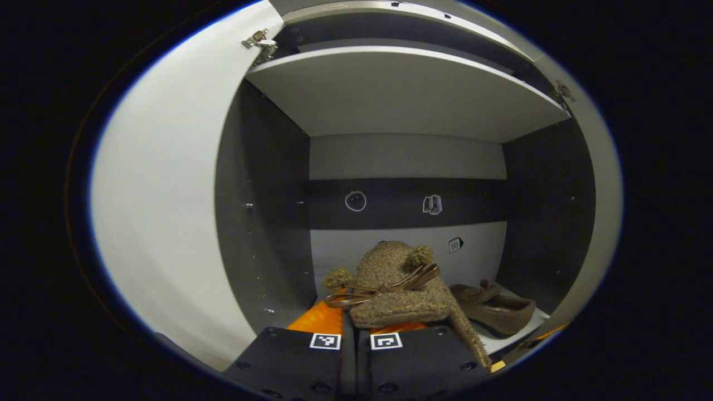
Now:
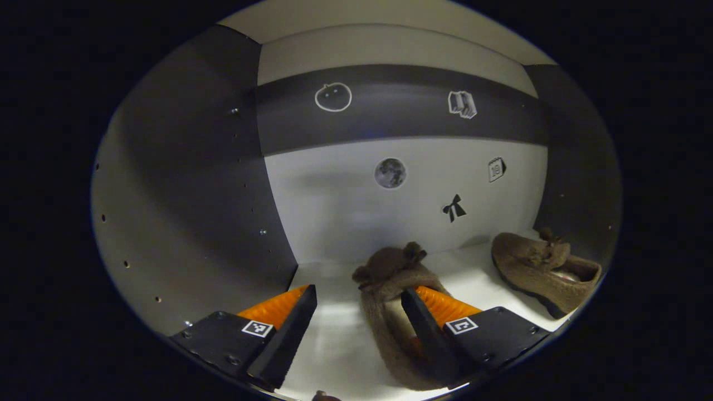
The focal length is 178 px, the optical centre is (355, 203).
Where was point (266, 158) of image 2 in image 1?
[311, 230]
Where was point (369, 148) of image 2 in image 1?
[373, 233]
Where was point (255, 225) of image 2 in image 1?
[303, 269]
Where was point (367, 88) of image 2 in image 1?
[375, 195]
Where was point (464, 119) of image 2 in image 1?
[432, 215]
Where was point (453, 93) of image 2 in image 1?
[427, 198]
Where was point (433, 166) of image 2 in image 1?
[409, 244]
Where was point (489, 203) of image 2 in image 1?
[450, 266]
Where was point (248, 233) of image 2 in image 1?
[299, 272]
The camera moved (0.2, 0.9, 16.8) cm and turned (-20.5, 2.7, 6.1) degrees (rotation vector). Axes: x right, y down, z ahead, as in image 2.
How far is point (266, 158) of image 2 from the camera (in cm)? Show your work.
Same point in image 1: (311, 230)
Lens distortion: too large to triangulate
Estimated depth ≈ 20.2 cm
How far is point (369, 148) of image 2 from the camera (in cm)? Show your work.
Same point in image 1: (373, 233)
Lens distortion: too large to triangulate
Estimated depth ≈ 20.1 cm
